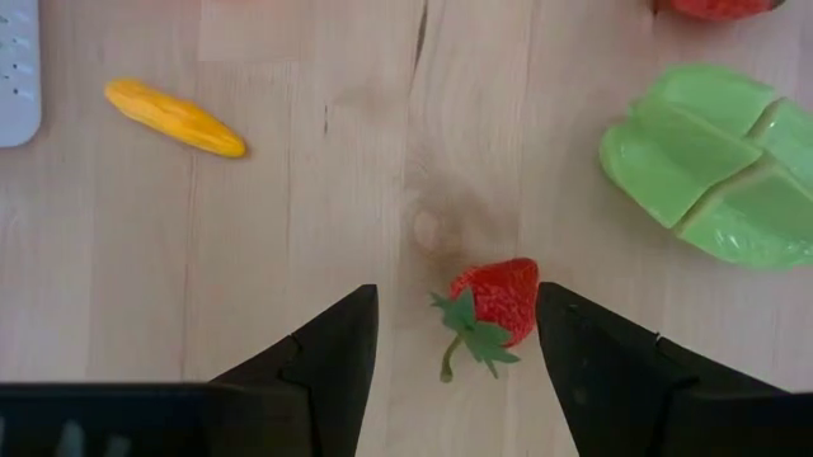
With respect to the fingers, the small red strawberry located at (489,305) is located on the right.
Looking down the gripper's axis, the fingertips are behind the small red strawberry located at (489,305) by 2.3 centimeters.
